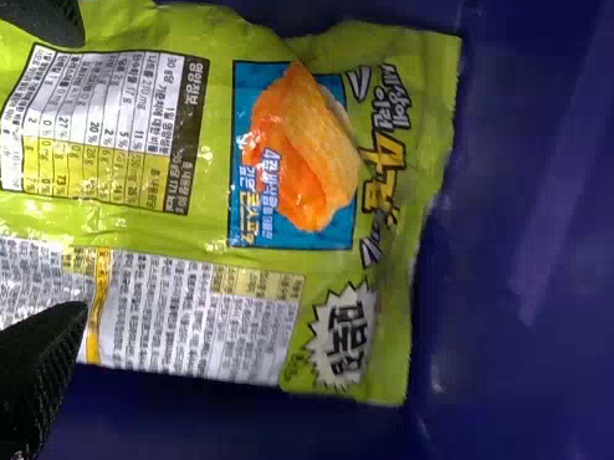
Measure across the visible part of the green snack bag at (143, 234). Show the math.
True span ≈ 14.0 cm
Endpoints: (127, 367), (171, 4)
Span in pixels = √((171 - 127)² + (367 - 4)²) = 366 px
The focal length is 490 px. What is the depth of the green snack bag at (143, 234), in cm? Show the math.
Depth = focal length · true span / span in pixels = 490 · 14.0 / 366 = 18.7 cm
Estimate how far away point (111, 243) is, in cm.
17.9
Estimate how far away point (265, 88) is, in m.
0.177
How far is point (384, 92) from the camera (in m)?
0.197
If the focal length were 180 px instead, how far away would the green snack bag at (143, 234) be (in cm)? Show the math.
Depth = focal length · true span / span in pixels = 180 · 14.0 / 366 = 6.9 cm
